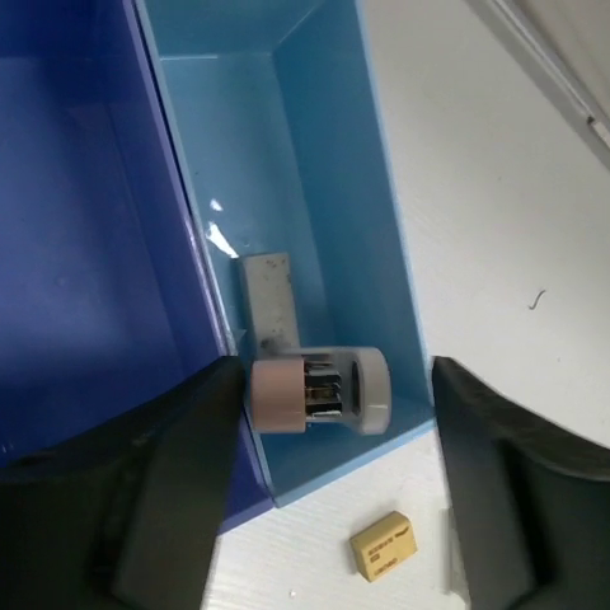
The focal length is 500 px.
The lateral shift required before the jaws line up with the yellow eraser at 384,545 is 21 millimetres right.
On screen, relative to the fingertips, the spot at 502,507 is lower.
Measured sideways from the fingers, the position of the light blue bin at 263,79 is 35 millimetres left.
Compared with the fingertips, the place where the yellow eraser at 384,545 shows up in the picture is lower.
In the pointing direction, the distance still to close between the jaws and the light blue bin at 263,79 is 140 millimetres.
